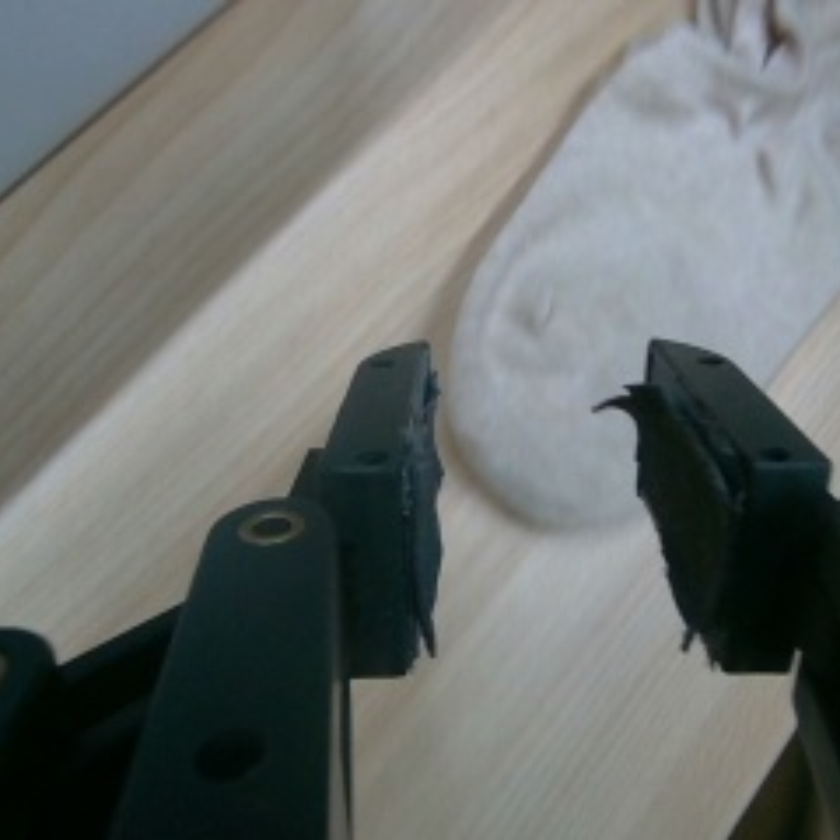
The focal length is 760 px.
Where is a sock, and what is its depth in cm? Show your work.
Position in the image: (691, 229)
Endpoints: (560, 145), (813, 320)
Apparent size = sqrt((813 - 560)**2 + (320 - 145)**2) = 308 px
True size ~ 8.5 cm
Distance = focal length * true size / apparent size = 760 * 8.5 / 308 = 21.0 cm
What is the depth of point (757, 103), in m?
0.216
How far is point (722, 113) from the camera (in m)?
0.212
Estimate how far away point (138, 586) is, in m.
0.157
